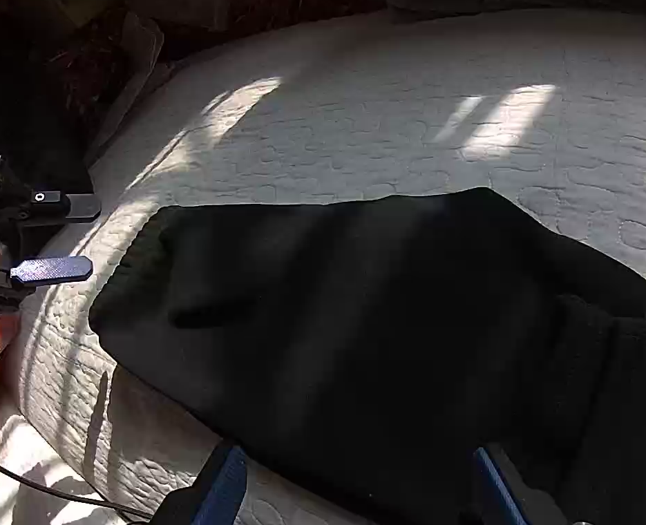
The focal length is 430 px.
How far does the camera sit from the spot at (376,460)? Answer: Approximately 15.9 cm
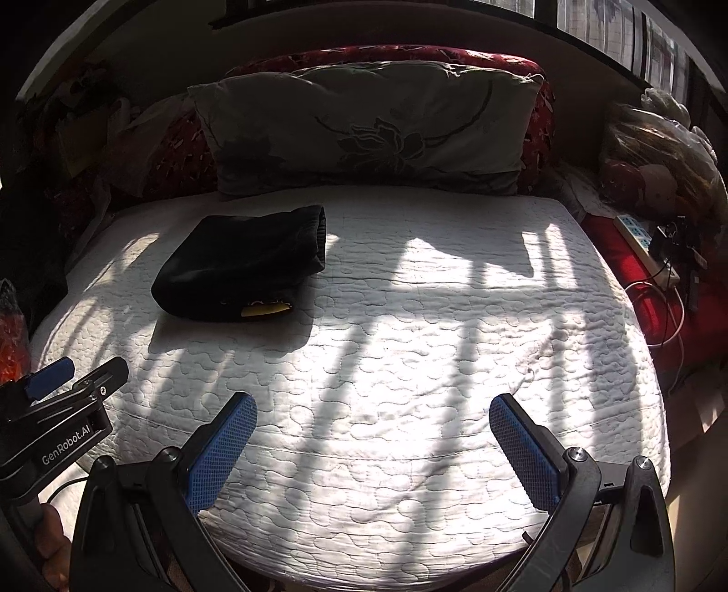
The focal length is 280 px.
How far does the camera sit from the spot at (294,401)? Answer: Approximately 23.2 cm
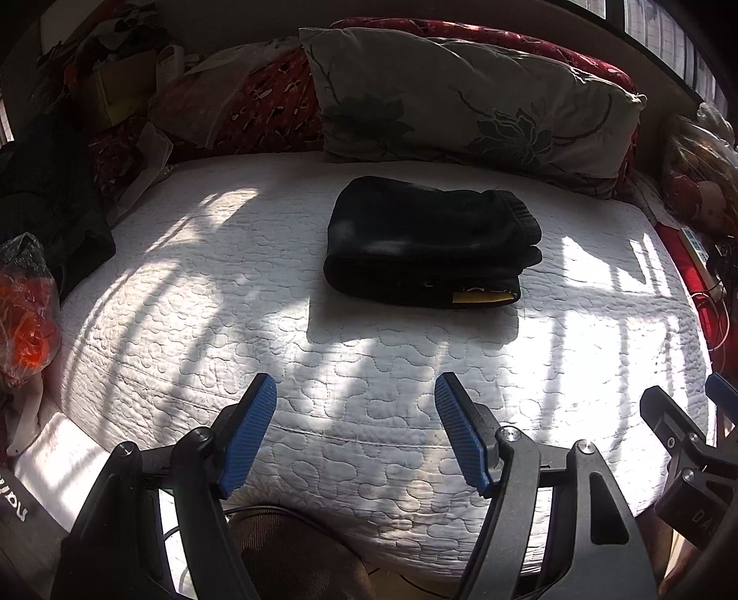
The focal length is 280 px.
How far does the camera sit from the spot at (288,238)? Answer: Approximately 33.4 cm
